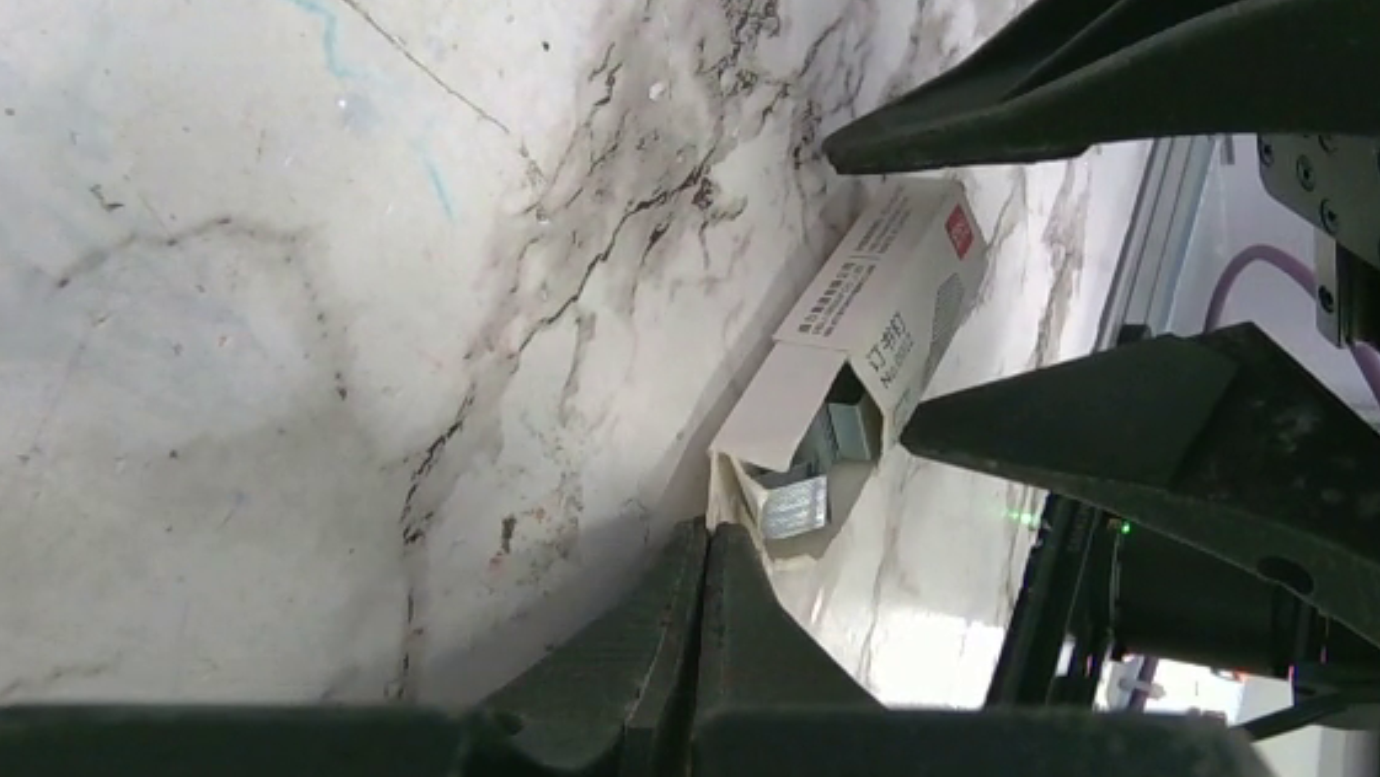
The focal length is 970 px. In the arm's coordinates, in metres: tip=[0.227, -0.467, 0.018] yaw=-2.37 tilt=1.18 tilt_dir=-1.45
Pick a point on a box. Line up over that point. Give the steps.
Box: at (827, 404)
Going straight down, the gripper lands at: (678, 541)
Gap right in the picture ≈ 0.018 m
Gap up in the picture ≈ 0.021 m
Picture right, in the arm's axes = (cos(yaw), sin(yaw)) = (cos(-2.37), sin(-2.37)) = (-0.717, -0.697)
Picture up, in the arm's axes = (-sin(yaw), cos(yaw)) = (0.697, -0.717)
Move = gap right × picture right + gap up × picture up = 0.018 × (-0.717, -0.697) + 0.021 × (0.697, -0.717) = (0.002, -0.028) m
New position = tip + move = (0.227, -0.467) + (0.002, -0.028) = (0.229, -0.495) m
Distance to move = √(0.002² + (-0.028)²) = 0.028 m
Lined up to begin with (within 0.02 m)? 0.028 ≥ 0.02, so no
